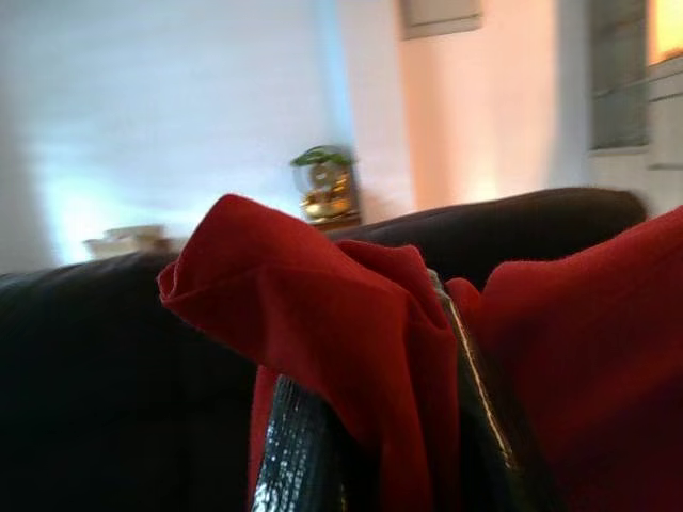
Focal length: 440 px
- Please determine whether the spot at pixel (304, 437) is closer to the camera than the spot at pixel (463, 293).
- yes
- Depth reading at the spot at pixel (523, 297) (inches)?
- Measured from the camera, the spot at pixel (523, 297) is 3.2in away.
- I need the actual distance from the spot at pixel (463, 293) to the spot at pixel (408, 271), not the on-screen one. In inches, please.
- The segment joining the spot at pixel (463, 293) and the spot at pixel (408, 271) has a length of 0.8in.
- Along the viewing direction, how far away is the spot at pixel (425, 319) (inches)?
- The z-distance from the camera to the spot at pixel (425, 319) is 2.4in.
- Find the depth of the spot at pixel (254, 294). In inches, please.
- Seen from the camera, the spot at pixel (254, 294) lies at a depth of 2.4in.
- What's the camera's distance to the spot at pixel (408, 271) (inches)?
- The scene depth at the spot at pixel (408, 271) is 2.7in.
